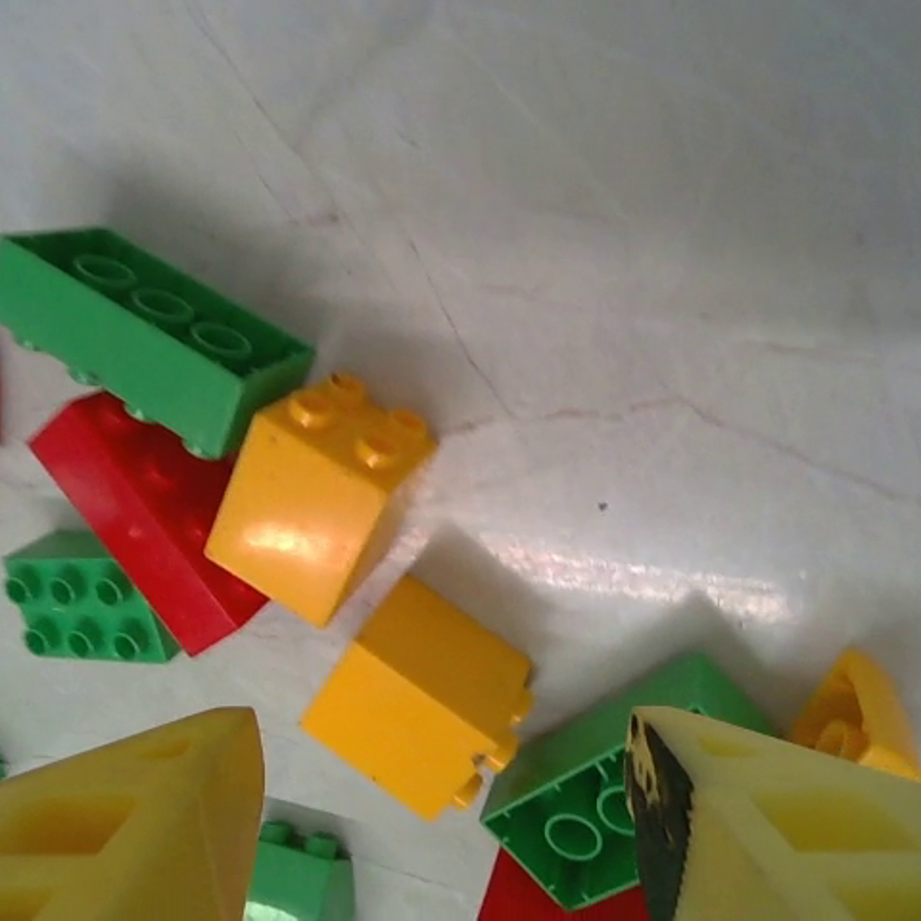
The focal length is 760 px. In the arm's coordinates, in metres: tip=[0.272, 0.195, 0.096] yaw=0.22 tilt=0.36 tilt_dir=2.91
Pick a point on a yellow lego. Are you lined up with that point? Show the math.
Yellow lego: at (417, 695)
Spot straight below the gripper: (560, 511)
Error right in the picture ≈ -0.024 m
Error up in the picture ≈ -0.034 m
Picture right, in the arm's axes = (cos(yaw), sin(yaw)) = (cos(0.22), sin(0.22)) = (0.976, 0.218)
Picture up, in the arm's axes = (-sin(yaw), cos(yaw)) = (-0.218, 0.976)
Move = error right × picture right + error up × picture up = -0.024 × (0.976, 0.218) + (-0.034) × (-0.218, 0.976) = (-0.016, -0.038) m
Target = tip + move = (0.272, 0.195) + (-0.016, -0.038) = (0.256, 0.157) m
Distance to move = √((-0.016)² + (-0.038)²) = 0.041 m
Lined up (within 0.02 m)? 0.041 ≥ 0.02, so no
